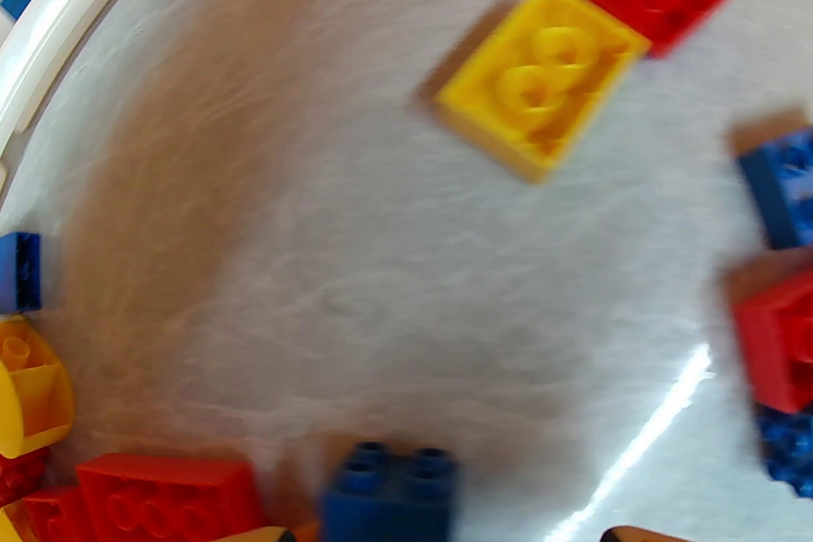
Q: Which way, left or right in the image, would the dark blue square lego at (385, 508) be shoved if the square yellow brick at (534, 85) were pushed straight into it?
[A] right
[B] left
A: [B] left
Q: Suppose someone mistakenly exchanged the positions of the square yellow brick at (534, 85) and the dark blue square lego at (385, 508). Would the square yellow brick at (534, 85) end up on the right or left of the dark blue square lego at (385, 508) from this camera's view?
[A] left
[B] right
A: [A] left
